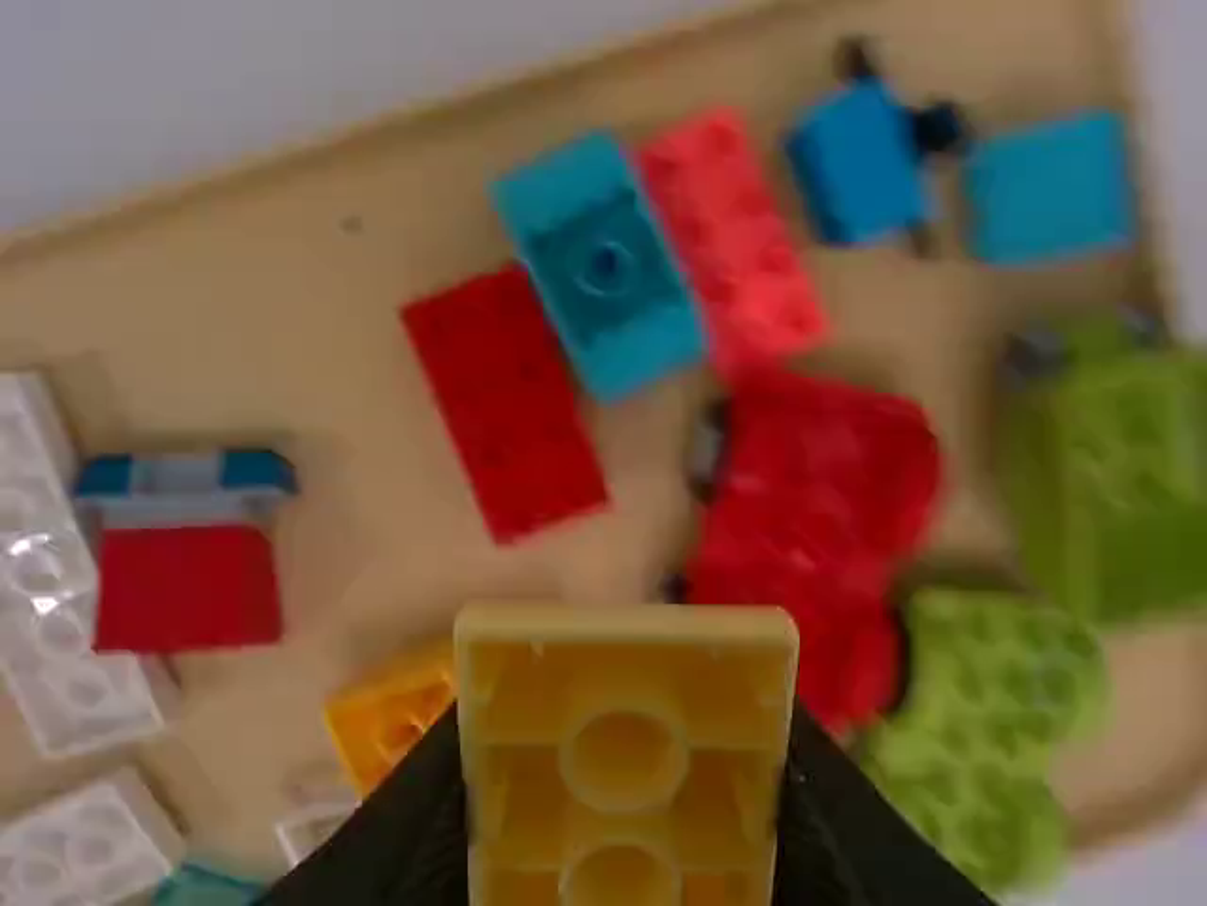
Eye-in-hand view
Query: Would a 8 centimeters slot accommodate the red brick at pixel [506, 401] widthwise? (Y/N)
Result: Y
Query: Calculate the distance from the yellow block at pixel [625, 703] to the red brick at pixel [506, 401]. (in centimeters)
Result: That's roughly 12.1 centimeters.
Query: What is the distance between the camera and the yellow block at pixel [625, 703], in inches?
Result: Estimated at 2.8 inches.
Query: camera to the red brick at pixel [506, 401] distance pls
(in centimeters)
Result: The camera is 18.3 centimeters from the red brick at pixel [506, 401].
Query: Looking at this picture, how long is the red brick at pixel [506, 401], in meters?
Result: I make the red brick at pixel [506, 401] about 0.064 meters.
